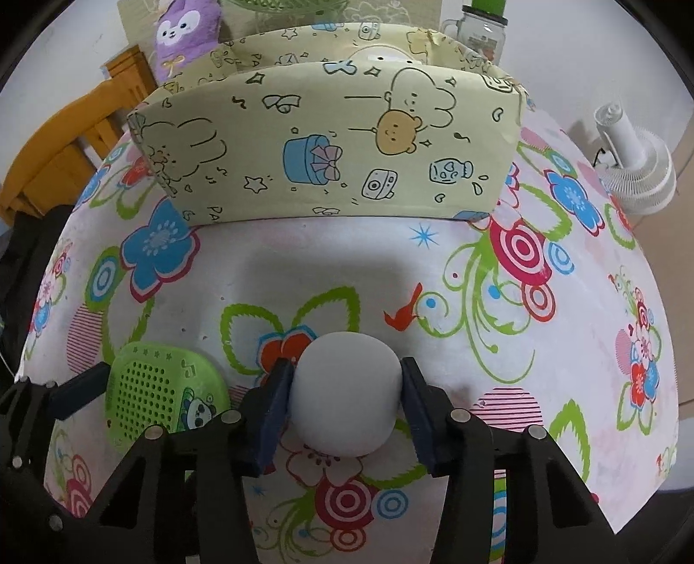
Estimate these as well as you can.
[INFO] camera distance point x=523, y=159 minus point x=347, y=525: 0.120 m.
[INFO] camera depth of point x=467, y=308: 0.137 m.
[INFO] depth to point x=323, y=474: 0.100 m.
